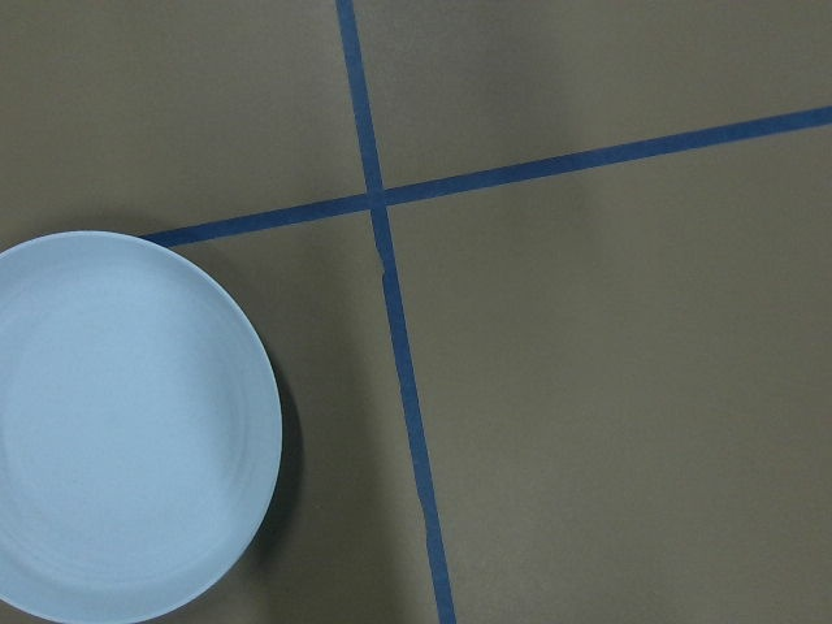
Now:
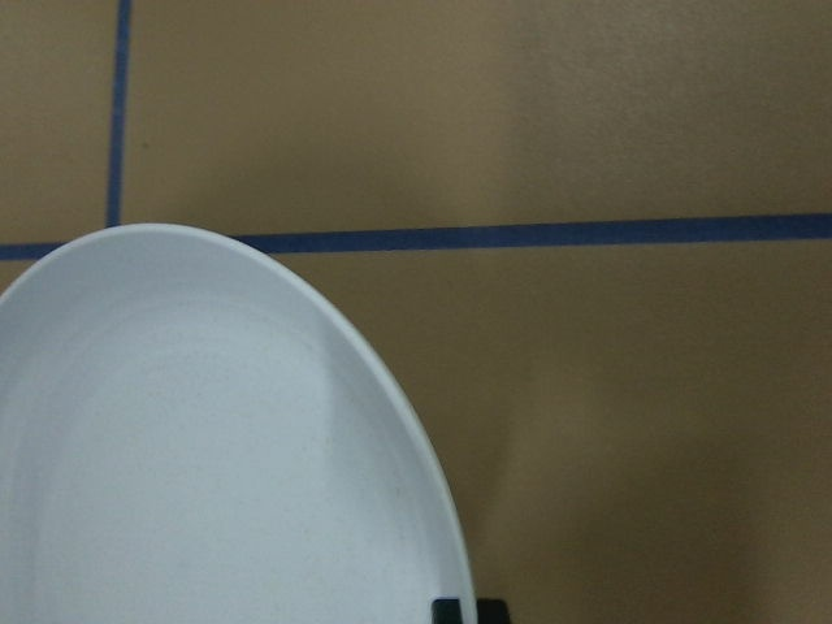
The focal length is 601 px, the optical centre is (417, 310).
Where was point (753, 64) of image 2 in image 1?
[238, 114]
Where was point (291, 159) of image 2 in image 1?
out of view
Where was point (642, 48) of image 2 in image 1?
[169, 110]
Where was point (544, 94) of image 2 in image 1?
[111, 148]
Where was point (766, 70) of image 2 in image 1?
[246, 118]
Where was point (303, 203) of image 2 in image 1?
out of view
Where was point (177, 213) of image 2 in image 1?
out of view
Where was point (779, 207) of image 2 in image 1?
[269, 206]
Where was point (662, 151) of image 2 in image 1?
[194, 178]
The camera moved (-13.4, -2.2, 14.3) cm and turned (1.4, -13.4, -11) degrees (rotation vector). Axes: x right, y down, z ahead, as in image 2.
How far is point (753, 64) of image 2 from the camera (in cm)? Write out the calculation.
Same point in image 1: (238, 114)
Lens distortion: small
Without the rotation = (238, 114) rotated by (-1.4, 13.4, 11) degrees = (421, 120)
Shift in x = 421 - 753 = -332 px
Pixels from centre = 421 - 417 = 4 px
Depth = (focal length * move right - pixels from centre * move ahead) / shift = (601 * (-13.4) - 4 * 14.3) / (-332) = (-8053.4 - 57.2) / (-332) = -8110.6 / (-332) = 24.4 cm
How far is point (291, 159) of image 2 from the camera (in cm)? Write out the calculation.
Same point in image 1: out of view, so can't triangulate
Depth: about 30.3 cm
